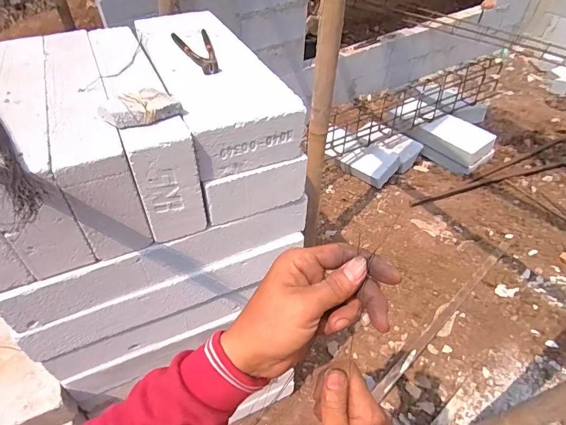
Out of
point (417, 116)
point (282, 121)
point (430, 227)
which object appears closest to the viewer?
point (282, 121)

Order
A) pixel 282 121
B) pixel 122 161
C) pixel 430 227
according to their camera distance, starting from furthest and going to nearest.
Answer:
1. pixel 430 227
2. pixel 282 121
3. pixel 122 161

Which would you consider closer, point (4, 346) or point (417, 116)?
point (4, 346)

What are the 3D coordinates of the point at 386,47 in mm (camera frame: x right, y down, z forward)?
(671, -1076, 2557)

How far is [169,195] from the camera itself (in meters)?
0.597

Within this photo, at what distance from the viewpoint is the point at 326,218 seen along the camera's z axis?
2.143 m

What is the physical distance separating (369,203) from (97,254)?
68.32 inches

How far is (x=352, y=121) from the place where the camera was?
2.044 meters

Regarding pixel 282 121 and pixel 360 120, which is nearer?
pixel 282 121

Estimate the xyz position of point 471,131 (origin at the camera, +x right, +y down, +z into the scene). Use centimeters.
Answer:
(101.7, -43.5, 212.8)

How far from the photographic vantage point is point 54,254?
57.4 centimetres

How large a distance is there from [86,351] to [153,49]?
2.136 ft

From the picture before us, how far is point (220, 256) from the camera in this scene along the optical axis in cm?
74.3

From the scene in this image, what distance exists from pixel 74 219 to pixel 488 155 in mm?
2166

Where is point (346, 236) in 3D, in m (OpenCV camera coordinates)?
(0.343, 0.135, 2.052)

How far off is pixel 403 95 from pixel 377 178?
0.478 metres

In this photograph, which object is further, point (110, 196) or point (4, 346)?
point (4, 346)

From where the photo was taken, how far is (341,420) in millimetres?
299

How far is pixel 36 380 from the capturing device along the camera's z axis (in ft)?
2.489

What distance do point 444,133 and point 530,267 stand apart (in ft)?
2.805

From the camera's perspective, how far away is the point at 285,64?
2.214 m

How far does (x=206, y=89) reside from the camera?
26.29 inches

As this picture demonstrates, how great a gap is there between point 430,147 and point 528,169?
488 mm
